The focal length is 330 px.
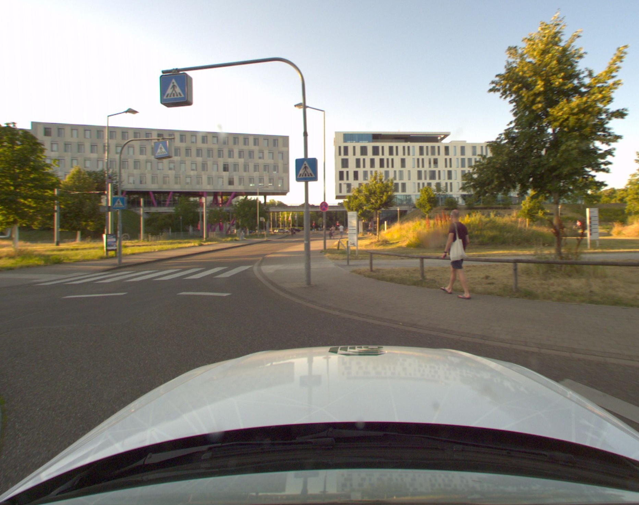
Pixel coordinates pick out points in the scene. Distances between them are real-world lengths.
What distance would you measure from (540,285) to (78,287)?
43.4ft

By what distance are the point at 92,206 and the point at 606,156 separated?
5596 centimetres

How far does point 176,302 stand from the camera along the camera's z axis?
26.0 feet

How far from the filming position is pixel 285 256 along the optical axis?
17.9 metres

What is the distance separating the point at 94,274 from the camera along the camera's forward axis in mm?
15291

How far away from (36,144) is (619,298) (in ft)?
100

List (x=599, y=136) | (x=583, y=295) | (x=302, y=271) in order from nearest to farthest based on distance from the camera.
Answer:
(x=583, y=295) → (x=599, y=136) → (x=302, y=271)

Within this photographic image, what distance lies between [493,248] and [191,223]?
64371mm

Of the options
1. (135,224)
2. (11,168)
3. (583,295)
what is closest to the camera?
(583,295)

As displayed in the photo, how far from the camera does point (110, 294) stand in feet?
31.1

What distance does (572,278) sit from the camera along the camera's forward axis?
7392mm

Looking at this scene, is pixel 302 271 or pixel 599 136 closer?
pixel 599 136

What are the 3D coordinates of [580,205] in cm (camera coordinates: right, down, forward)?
(5905, -1032, 6884)

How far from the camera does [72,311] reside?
757 centimetres

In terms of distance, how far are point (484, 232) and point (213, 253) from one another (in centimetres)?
1950

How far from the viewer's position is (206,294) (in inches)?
338

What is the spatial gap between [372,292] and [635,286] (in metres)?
5.93

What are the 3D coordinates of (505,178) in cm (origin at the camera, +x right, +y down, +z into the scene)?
(500, -196, 831)

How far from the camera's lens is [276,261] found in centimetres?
1586

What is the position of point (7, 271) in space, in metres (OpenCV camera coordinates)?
(-13.28, 0.70, 15.86)

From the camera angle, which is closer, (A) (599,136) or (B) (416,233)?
(A) (599,136)

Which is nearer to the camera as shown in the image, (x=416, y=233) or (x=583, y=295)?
(x=583, y=295)

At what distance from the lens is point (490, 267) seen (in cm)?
1066
